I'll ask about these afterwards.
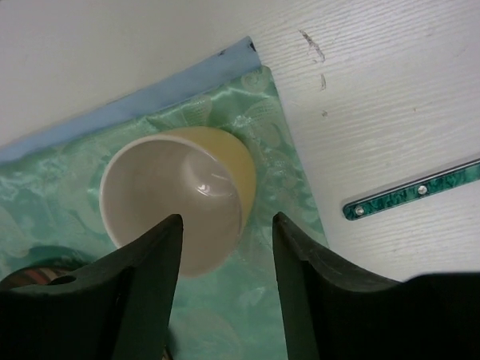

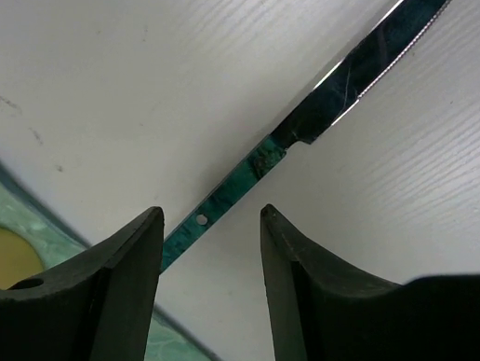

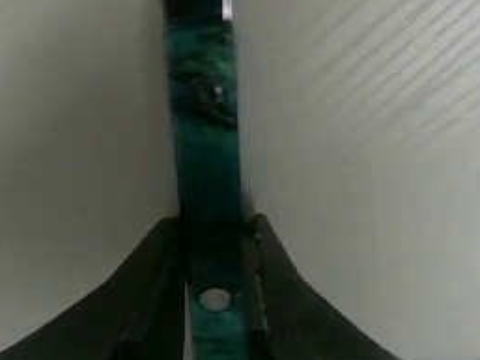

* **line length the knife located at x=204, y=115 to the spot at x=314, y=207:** 3.5 cm
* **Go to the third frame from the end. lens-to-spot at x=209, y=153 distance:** 15.3 cm
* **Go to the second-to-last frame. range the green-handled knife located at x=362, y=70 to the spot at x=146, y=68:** 9.9 cm
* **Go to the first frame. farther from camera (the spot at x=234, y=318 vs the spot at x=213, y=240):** The spot at x=234, y=318
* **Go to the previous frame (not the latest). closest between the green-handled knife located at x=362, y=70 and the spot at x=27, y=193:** The green-handled knife located at x=362, y=70
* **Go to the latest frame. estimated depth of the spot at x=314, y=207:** 15.5 cm
